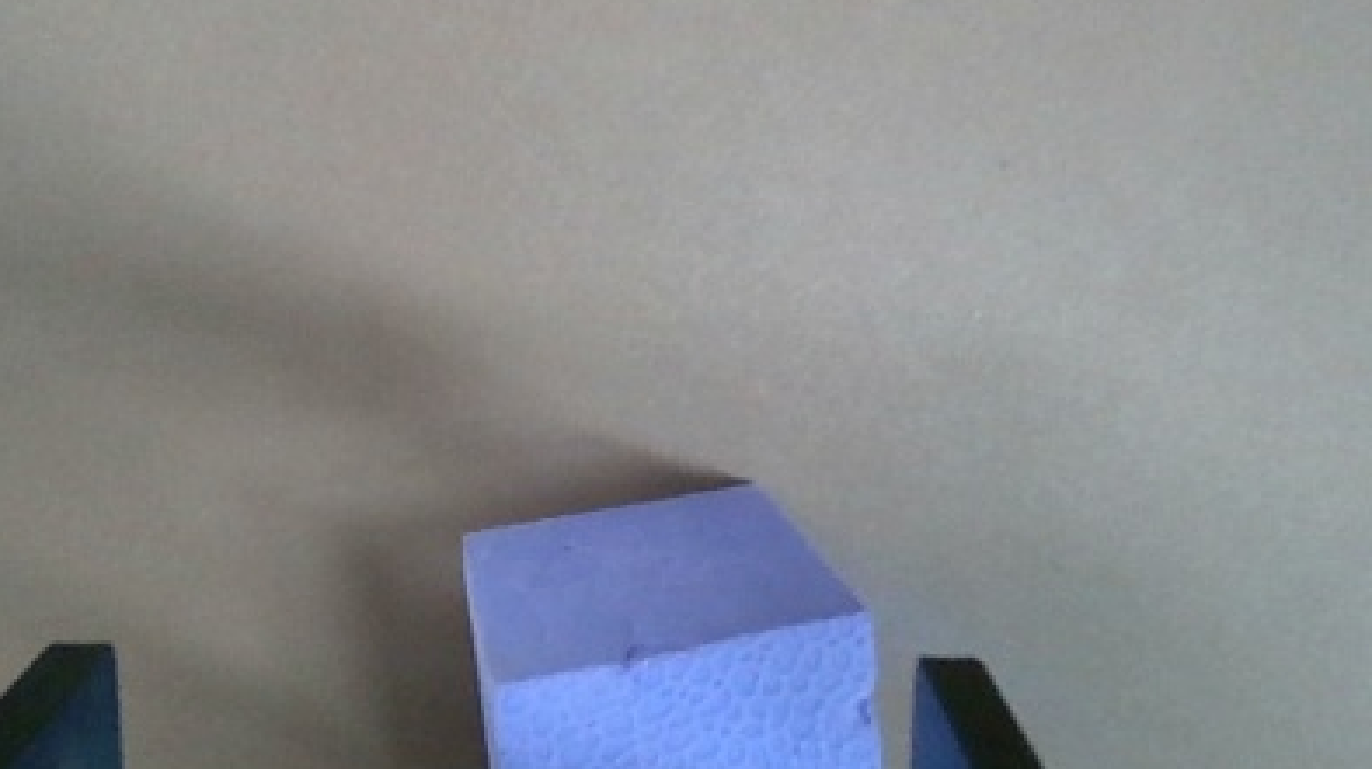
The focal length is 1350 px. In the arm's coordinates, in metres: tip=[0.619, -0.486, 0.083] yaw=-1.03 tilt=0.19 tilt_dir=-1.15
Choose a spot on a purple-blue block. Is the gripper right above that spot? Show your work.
Purple-blue block: pixel (673, 652)
Where the gripper would land: (458, 499)
Offset right in the picture: about 0.027 m
Offset up in the picture: about -0.008 m
Picture right, in the arm's axes = (cos(yaw), sin(yaw)) = (cos(-1.03), sin(-1.03)) = (0.515, -0.857)
Picture up, in the arm's axes = (-sin(yaw), cos(yaw)) = (0.857, 0.515)
Move = offset right * picture right + offset up * picture up = 0.027 * (0.515, -0.857) + (-0.008) * (0.857, 0.515) = (0.007, -0.027) m
Goal = tip + move = (0.619, -0.486) + (0.007, -0.027) = (0.626, -0.513) m
Length of the move = sqrt(0.007^2 + (-0.027)^2) = 0.028 m
Lined up (within 0.02 m)? 0.028 >= 0.02, so no
